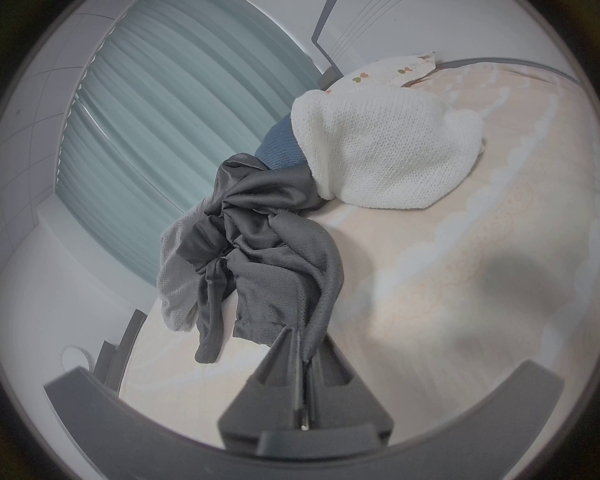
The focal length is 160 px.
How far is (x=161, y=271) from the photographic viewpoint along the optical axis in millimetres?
206

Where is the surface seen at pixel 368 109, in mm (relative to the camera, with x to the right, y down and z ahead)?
(44, -84, 81)

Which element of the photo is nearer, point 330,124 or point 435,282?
point 435,282

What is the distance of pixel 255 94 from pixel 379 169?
4.519 feet

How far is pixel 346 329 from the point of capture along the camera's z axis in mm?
77

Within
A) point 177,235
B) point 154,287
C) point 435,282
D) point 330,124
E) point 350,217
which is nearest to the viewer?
point 435,282

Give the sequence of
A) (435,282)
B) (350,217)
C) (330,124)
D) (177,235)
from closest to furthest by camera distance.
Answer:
(435,282) → (330,124) → (350,217) → (177,235)

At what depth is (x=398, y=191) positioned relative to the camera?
3.73 inches

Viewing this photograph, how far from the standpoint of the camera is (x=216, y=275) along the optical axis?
16.7 cm

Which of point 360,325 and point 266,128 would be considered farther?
point 266,128

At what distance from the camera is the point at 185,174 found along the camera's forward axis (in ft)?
3.907

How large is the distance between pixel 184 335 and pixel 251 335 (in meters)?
0.196

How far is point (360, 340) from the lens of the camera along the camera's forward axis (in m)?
0.068

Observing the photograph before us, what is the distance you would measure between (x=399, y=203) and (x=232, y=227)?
0.623ft

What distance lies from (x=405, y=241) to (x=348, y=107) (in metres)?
0.092

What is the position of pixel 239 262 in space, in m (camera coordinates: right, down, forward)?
(-0.062, 0.023, 0.163)

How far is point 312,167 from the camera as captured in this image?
11.4 cm

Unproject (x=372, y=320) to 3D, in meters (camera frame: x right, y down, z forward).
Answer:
(0.036, 0.039, 0.071)

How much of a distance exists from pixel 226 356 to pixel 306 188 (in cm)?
16.6

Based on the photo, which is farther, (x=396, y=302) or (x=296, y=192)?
(x=296, y=192)

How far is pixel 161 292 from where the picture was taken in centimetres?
19.6

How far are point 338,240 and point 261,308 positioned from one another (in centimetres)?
7.9

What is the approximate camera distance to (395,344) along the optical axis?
57 mm
